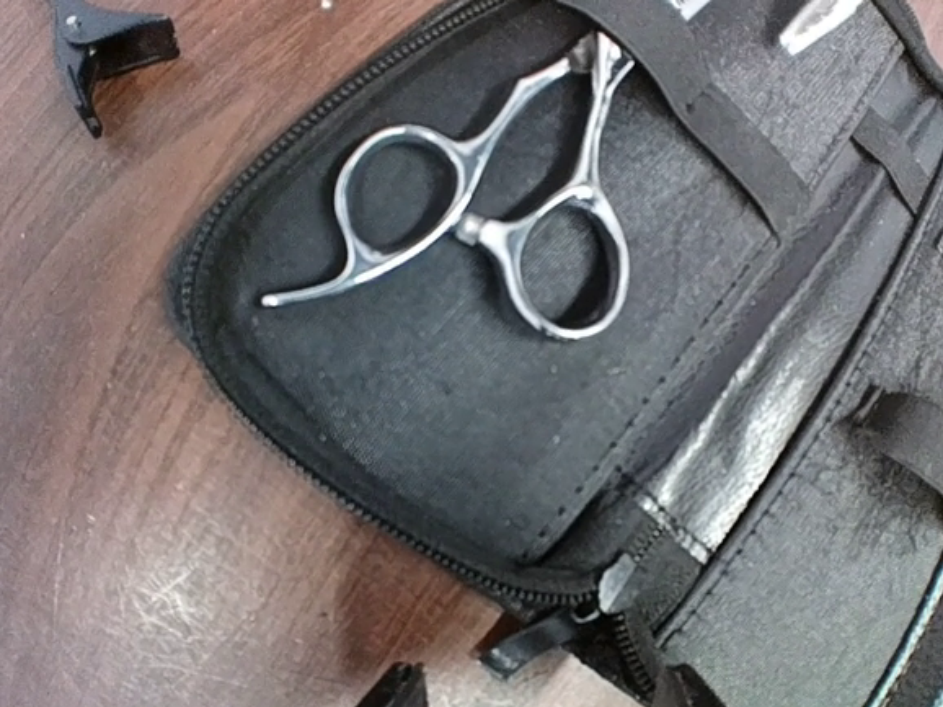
1. Which way would you flick the thin black clip near column 121, row 41, left or right from the camera's view, to widen its gap to the scissors near column 596, row 56?
left
2. Packing a shelf left to right in the order shown in the photo, does the thin black clip near column 121, row 41 go in before or after the scissors near column 596, row 56?
before
